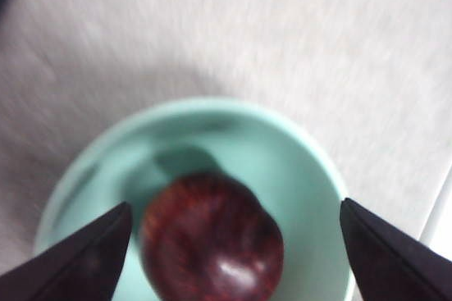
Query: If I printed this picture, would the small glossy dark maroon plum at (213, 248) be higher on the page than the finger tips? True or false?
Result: False
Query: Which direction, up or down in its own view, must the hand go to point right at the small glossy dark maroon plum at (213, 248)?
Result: down
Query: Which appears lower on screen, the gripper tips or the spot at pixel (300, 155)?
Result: The gripper tips
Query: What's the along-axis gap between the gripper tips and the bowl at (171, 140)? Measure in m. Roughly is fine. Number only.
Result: 0.06
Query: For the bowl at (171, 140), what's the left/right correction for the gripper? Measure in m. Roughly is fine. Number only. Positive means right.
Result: -0.03
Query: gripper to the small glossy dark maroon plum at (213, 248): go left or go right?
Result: left
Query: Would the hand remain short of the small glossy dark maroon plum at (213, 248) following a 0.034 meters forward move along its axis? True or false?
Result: False
